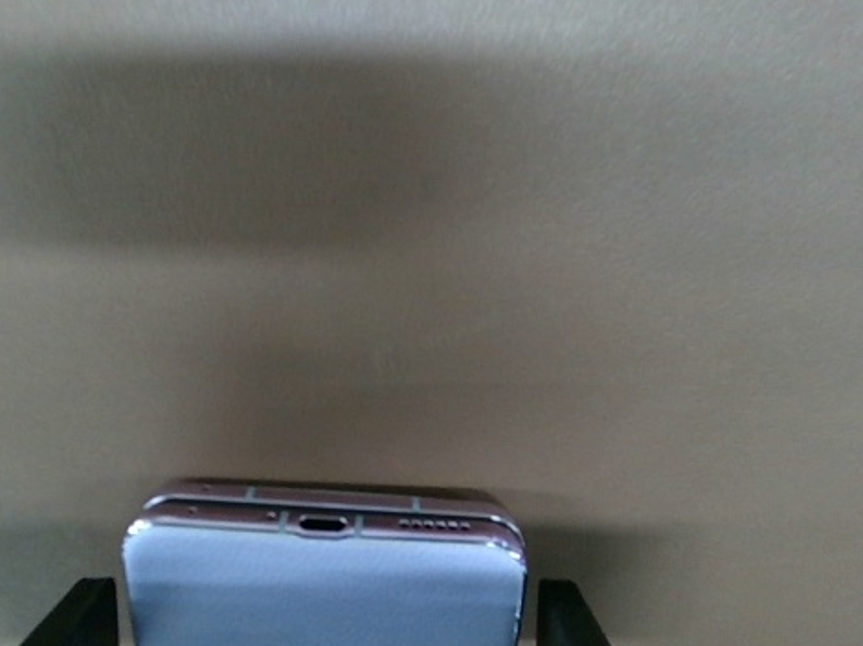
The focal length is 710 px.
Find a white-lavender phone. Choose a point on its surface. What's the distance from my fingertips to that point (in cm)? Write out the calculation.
Where the fingertips would meet: pixel (328, 596), depth ≈ 16.4 cm
White-lavender phone: pixel (327, 621), depth ≈ 13.2 cm
Forward = object depth − fingertip depth = 13.2 − 16.4 = -3.2 cm
Right of the fingertips ≈ 0.2 cm
Down from the fingertips ≈ -0.8 cm
Straight-line distance = √(forward² + right² + down²) = √((-3.2)² + 0.2² + (-0.8)²) = 3.3 cm
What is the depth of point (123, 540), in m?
0.140
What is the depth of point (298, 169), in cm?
11.4
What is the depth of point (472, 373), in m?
0.127
